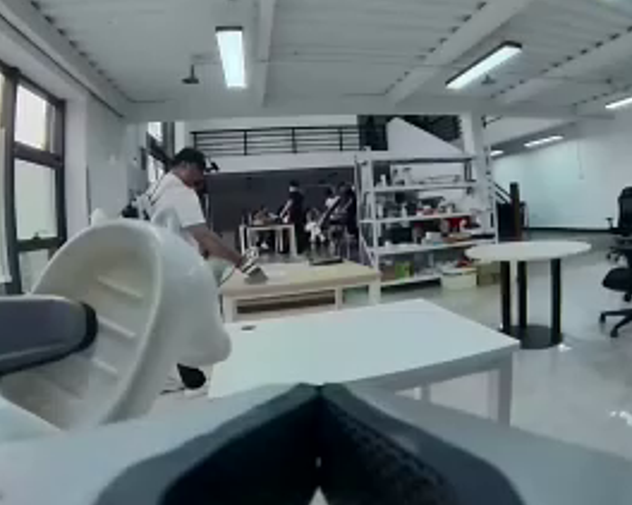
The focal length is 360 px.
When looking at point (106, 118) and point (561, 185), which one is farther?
point (561, 185)

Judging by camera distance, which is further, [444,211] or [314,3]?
[444,211]

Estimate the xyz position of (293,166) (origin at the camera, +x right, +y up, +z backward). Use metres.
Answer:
(-0.349, 1.300, -5.340)

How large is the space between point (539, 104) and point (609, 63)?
47.04 inches

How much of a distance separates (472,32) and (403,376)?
3217mm

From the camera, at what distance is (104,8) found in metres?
2.153

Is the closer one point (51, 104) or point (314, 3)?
point (314, 3)

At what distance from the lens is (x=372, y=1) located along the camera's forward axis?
245.7 cm

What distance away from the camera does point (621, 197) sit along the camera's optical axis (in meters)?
4.433

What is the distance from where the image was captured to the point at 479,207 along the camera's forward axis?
14.786 ft

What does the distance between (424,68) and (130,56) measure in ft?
10.393

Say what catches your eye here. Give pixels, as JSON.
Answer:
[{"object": "dish", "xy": [116, 312]}]

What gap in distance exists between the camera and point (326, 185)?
17.939ft

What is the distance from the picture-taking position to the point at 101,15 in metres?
2.238

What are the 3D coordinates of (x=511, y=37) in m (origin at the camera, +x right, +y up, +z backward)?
(2.026, 2.182, -3.031)

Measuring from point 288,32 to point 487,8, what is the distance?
70.28 inches

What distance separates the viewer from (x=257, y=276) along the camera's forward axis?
2.161m

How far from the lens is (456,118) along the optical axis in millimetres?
4923
